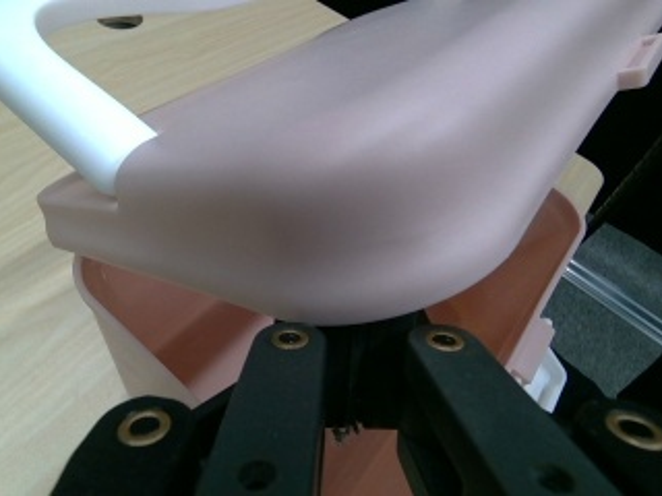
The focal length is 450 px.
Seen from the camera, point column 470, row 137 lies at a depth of 3.4 inches.
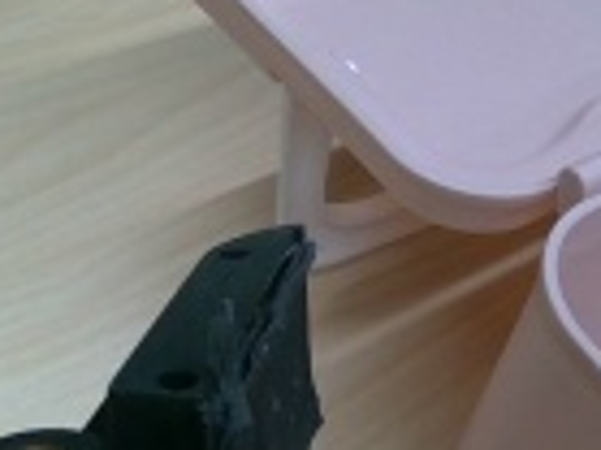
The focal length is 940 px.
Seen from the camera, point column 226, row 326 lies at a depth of 3.3 inches.
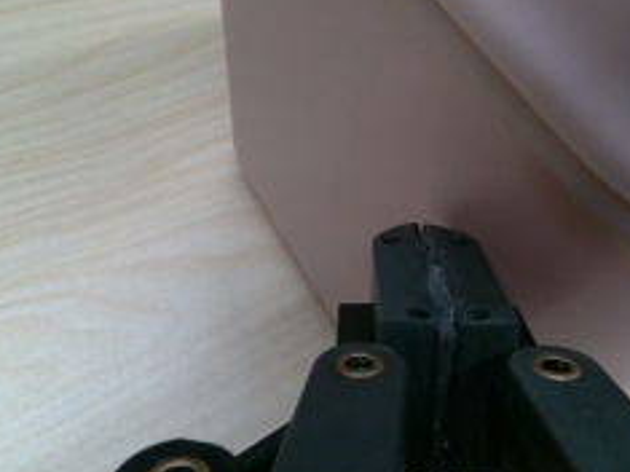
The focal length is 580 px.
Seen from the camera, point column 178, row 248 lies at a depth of 8.0 inches.
